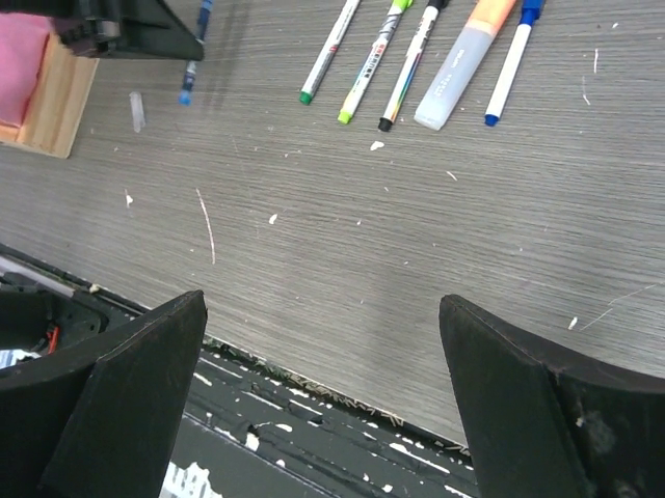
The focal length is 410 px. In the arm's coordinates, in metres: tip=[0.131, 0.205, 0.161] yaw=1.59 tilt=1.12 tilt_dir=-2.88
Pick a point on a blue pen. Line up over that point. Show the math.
Blue pen: at (506, 78)
Going straight down, the gripper lands at: (419, 316)
Gap right in the picture: about 0.069 m
Gap up in the picture: about 0.160 m
Picture right, in the arm's axes = (cos(yaw), sin(yaw)) = (cos(1.59), sin(1.59)) = (-0.019, 1.000)
Picture up, in the arm's axes = (-sin(yaw), cos(yaw)) = (-1.000, -0.019)
Move = gap right * picture right + gap up * picture up = 0.069 * (-0.019, 1.000) + 0.160 * (-1.000, -0.019) = (-0.161, 0.066) m
Goal = tip + move = (0.131, 0.205) + (-0.161, 0.066) = (-0.030, 0.271) m
Distance to move = sqrt((-0.161)^2 + 0.066^2) = 0.174 m
Lined up before the move (within 0.02 m)? 0.174 >= 0.02, so no
